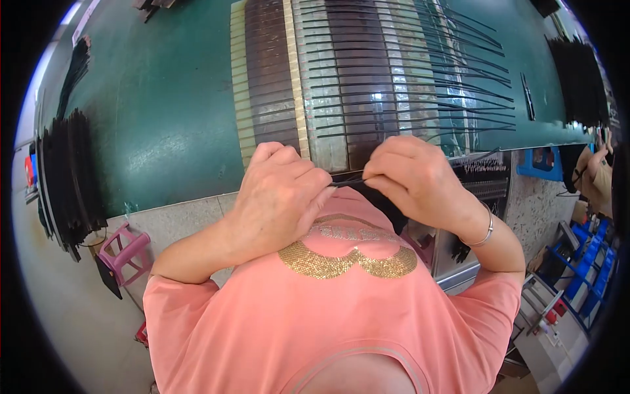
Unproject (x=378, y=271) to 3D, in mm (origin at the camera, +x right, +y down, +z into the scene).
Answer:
(58, 80, 184)

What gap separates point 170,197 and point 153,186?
42 mm

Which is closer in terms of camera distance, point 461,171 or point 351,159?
point 351,159

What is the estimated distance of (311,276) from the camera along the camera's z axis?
0.570 ft

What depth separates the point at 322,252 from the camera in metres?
0.193

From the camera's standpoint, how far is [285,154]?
19.7cm

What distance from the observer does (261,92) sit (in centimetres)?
21.1

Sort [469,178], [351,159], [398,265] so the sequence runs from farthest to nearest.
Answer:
[469,178], [351,159], [398,265]

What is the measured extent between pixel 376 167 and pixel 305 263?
0.365ft

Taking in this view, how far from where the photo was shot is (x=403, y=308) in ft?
0.518

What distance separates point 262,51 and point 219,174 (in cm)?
17.1

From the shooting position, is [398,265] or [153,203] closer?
[398,265]

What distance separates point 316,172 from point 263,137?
9.1cm

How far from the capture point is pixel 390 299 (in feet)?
0.539

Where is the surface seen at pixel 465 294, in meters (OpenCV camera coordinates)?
(0.217, 0.153, 0.212)

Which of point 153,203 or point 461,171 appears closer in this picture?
point 153,203

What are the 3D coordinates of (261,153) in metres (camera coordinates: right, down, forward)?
(-0.059, -0.037, 0.193)

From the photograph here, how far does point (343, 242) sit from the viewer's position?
0.208 metres

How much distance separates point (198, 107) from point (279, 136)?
0.129 metres

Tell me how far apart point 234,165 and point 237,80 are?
0.112m

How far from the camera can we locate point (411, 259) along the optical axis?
0.652 feet

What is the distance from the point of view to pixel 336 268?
0.593ft

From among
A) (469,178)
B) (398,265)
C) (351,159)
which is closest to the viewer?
(398,265)
